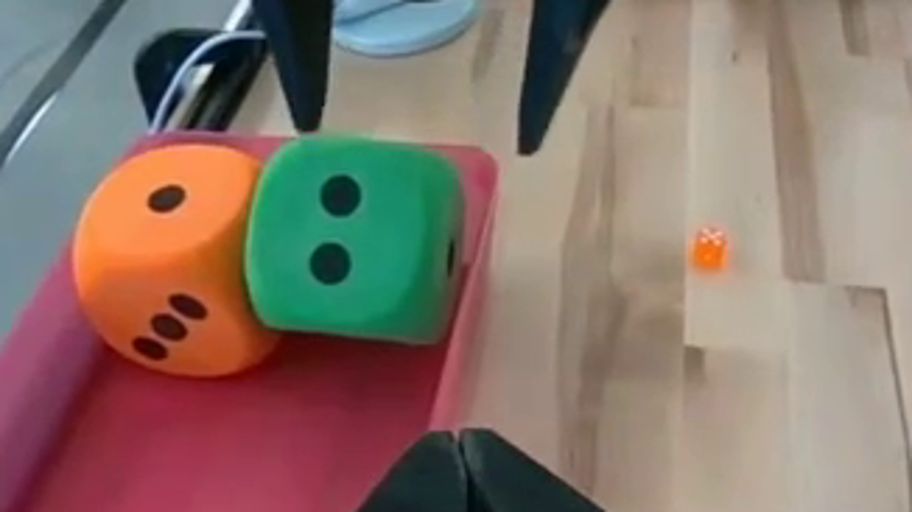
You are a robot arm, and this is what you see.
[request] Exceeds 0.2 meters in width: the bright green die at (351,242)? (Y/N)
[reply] N
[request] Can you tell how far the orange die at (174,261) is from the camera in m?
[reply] Roughly 0.373 meters.
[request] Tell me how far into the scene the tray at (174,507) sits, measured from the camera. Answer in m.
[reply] Looks like 0.385 meters.
